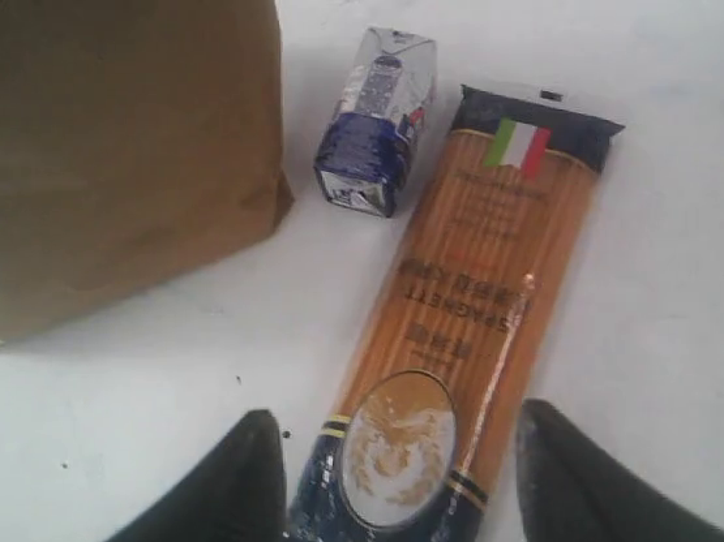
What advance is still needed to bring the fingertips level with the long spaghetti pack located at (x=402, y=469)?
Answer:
0.147 metres.
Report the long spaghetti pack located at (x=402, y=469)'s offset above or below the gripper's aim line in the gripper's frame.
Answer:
Down by 0.110 metres.
